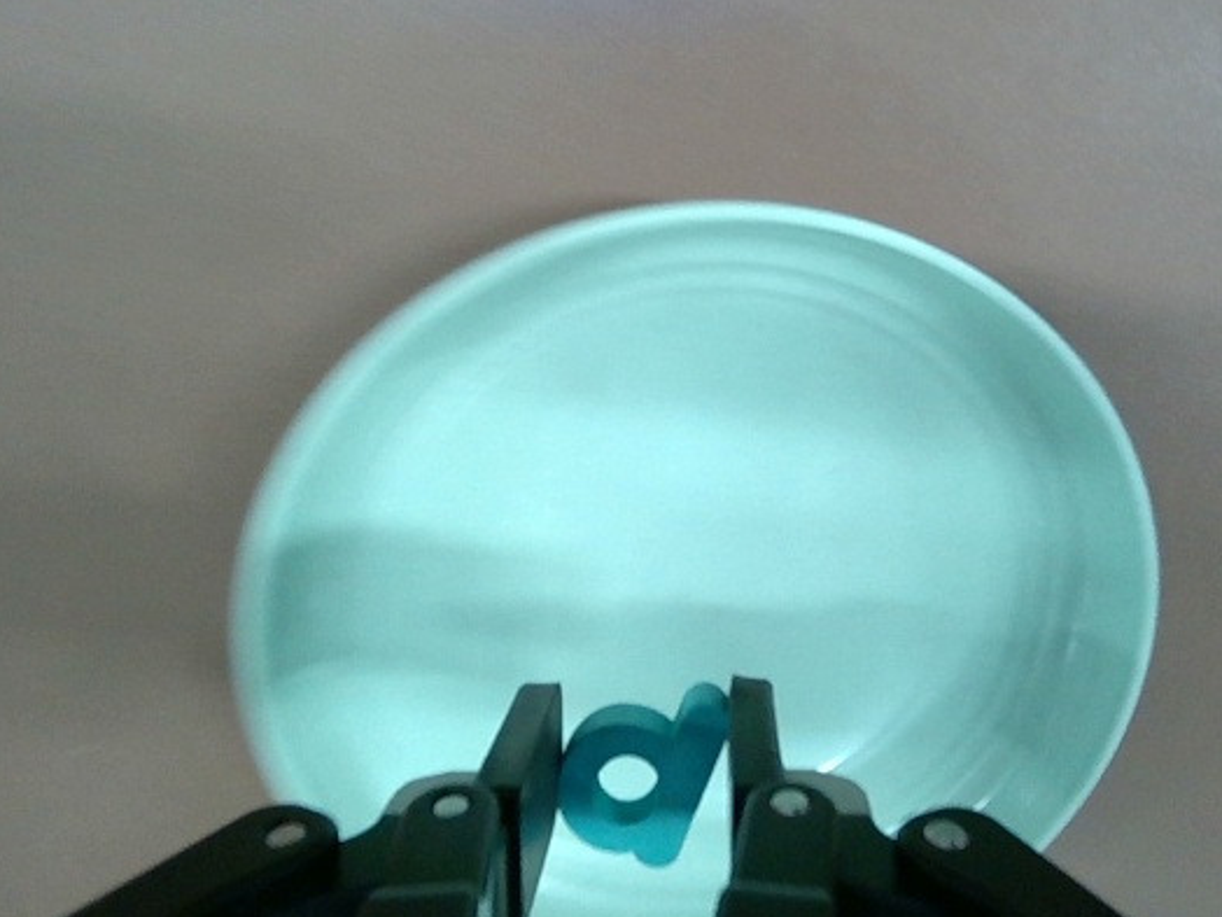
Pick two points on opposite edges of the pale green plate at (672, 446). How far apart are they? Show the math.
True size ≈ 18.9 cm
Edges: (252, 512), (1152, 528)
Size in the image = √((1152 - 252)² + (528 - 512)²) = 900 px
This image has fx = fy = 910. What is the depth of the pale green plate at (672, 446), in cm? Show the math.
Depth = focal length · true size / size in the image = 910 · 18.9 / 900 = 19.1 cm
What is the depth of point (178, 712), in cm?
22.0
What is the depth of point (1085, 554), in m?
0.207
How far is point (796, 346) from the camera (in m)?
0.196
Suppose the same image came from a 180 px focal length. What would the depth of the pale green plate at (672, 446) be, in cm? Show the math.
Depth = focal length · true size / size in the image = 180 · 18.9 / 900 = 3.8 cm
